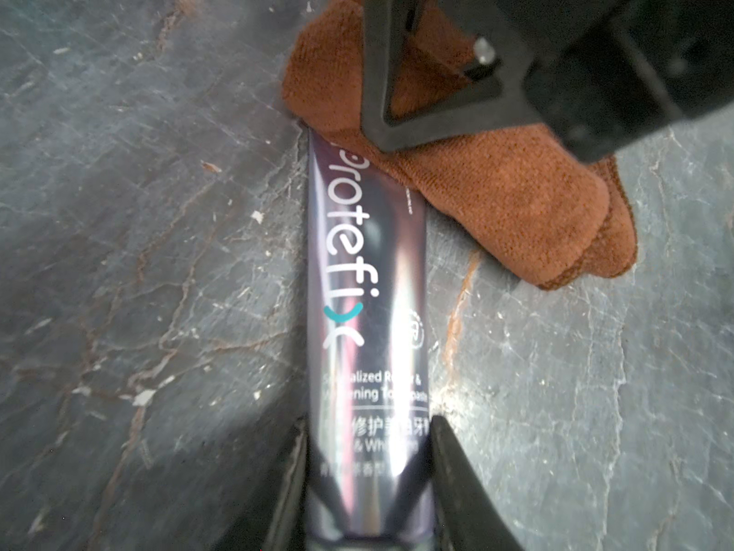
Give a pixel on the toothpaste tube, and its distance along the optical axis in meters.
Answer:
(367, 286), 0.094 meters

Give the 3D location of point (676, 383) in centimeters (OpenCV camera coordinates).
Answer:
(15.0, 4.9, 15.0)

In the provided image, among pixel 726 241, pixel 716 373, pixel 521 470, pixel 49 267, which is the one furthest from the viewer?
pixel 726 241

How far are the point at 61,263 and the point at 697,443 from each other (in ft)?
0.860

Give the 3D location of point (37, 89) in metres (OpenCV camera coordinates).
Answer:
(-0.115, -0.061, 0.106)

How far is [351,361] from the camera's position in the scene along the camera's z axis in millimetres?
86

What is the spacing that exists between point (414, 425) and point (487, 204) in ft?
0.269

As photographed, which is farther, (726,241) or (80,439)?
(726,241)

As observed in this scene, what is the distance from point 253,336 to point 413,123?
0.290ft

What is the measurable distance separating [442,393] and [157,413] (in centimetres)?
9.2

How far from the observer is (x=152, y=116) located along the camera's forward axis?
0.115m

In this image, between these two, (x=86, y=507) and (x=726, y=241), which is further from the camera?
(x=726, y=241)

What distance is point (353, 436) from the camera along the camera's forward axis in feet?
0.260

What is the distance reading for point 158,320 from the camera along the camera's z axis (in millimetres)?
97

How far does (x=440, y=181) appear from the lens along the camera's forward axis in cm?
11.8

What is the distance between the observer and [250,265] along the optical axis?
109mm

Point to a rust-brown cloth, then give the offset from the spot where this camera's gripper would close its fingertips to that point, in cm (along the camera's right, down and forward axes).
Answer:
(510, 205), offset (5.6, -7.4, 2.4)

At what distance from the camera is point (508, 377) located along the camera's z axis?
12.5 centimetres

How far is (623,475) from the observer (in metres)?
0.127
